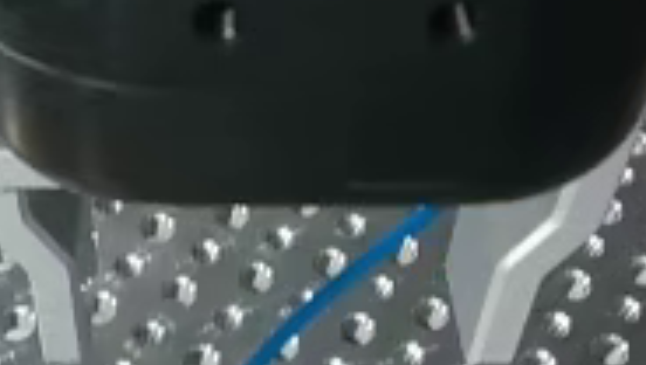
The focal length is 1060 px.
> Camera distance of the spot at pixel (x=194, y=233)? In centimeters, please. Digits only.
27.0
> How far away from the viewer does the spot at pixel (x=222, y=345) sit? In centimeters, please. Digits only.
25.2
> Guess how far the spot at pixel (x=293, y=342) is from the lens. In centimeters, please. Digits only.
25.6
> How far away does the spot at pixel (x=121, y=215) sit from the point where this was shot? In centimeters, please. Digits only.
27.0
> How far from the spot at pixel (x=619, y=226) is the spot at pixel (x=194, y=233)? In centimeters, please. Digits only.
11.5
